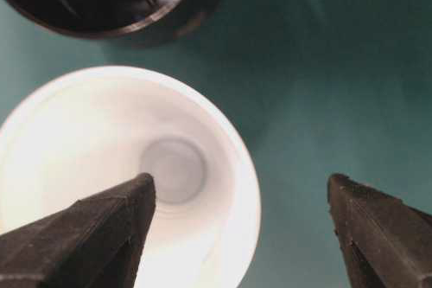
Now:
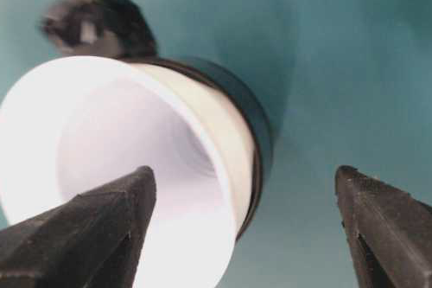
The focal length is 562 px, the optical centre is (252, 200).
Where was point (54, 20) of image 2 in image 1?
out of view
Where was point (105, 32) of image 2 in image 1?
out of view
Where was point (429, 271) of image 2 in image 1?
on the gripper
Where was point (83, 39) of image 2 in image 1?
out of view
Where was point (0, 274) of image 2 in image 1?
on the gripper
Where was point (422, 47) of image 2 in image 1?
out of view
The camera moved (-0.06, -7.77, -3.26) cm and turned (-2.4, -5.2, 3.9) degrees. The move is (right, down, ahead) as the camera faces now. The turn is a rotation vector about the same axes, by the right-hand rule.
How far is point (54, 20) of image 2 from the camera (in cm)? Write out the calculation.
In image 1: out of view, so can't triangulate
Depth ~ 18.0 cm
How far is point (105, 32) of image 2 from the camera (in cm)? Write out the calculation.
In image 1: out of view, so can't triangulate
Depth ~ 18.1 cm
